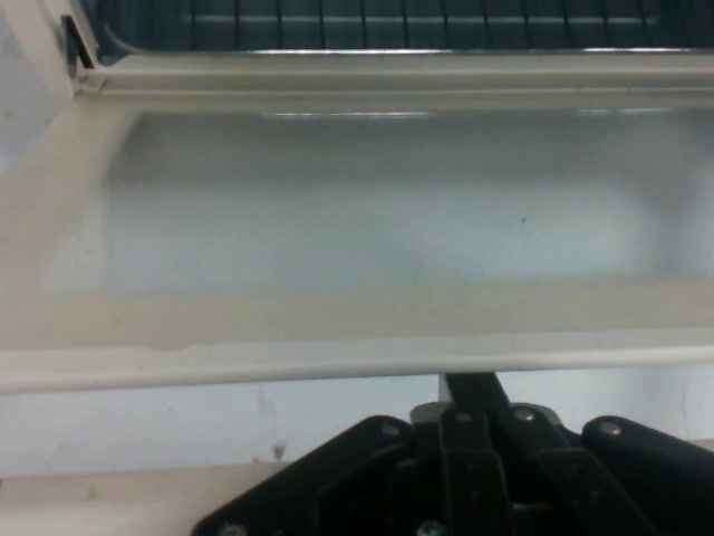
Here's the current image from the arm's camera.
Question: what is distance of the spot at pixel x=227, y=251 to the camera
Answer in cm. Reply in plain English.
Answer: The depth is 36.7 centimetres.

Question: From this vantage point, how far off is the spot at pixel x=256, y=104? Answer in cm. Reply in plain English.
Answer: 38.8 centimetres from the camera.

Question: What depth does the camera see the spot at pixel x=160, y=238 at? Answer in cm. Reply in plain English.
Answer: 36.8 centimetres, roughly.

Question: Which is closer: the spot at pixel x=56, y=452, the spot at pixel x=571, y=158? Reply in plain English.
Answer: Closer: the spot at pixel x=56, y=452

Question: For this image, determine the depth of the spot at pixel x=198, y=236. Answer in cm. Reply in plain English.
Answer: Maybe 36.9 centimetres.

Question: Q: distance between the spot at pixel x=256, y=104 and the spot at pixel x=571, y=158? Answer in cm. Reply in plain English.
Answer: My estimate is 18.8 centimetres.

Question: How far are the spot at pixel x=198, y=236 and the spot at pixel x=227, y=251 from each other? Answer in cm. Reply in plain English.
Answer: Straight line: 1.9 centimetres.

